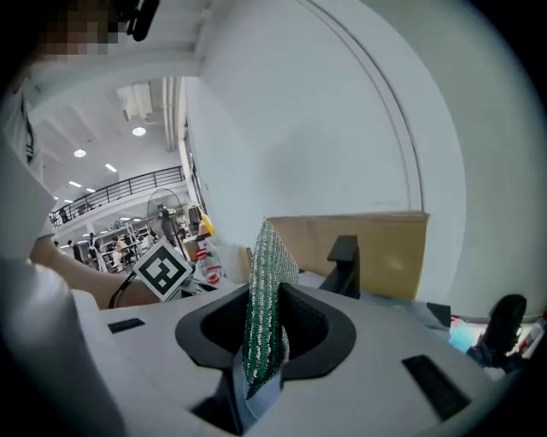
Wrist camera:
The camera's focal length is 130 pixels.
(1) Which is further into the scene, the scrubber near (267, 300) or the surface at (378, 166)?
a: the scrubber near (267, 300)
b: the surface at (378, 166)
Solution: b
(2) Which is further into the scene, the surface at (267, 146) or the surface at (223, 253)?
a: the surface at (267, 146)
b: the surface at (223, 253)
Solution: b
(3) Which is further into the scene, the surface at (358, 229) or the surface at (210, 208)?
a: the surface at (358, 229)
b: the surface at (210, 208)
Solution: b
(4) Which is further into the scene, the surface at (169, 155) or the surface at (220, 217)?
a: the surface at (220, 217)
b: the surface at (169, 155)
Solution: b
(5) How far is the scrubber near (267, 300) from the surface at (169, 155)?
a: 641cm
b: 425cm
c: 281cm
d: 186cm
Solution: a
(6) how far between the surface at (220, 217) and the surface at (210, 208)
a: 176cm
b: 85cm
c: 41cm
Solution: c
